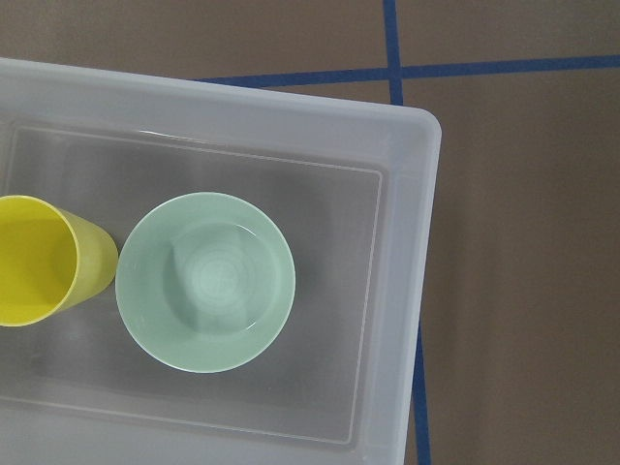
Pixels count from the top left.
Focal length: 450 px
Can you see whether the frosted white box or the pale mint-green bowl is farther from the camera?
the pale mint-green bowl

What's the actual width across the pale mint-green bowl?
0.119 m

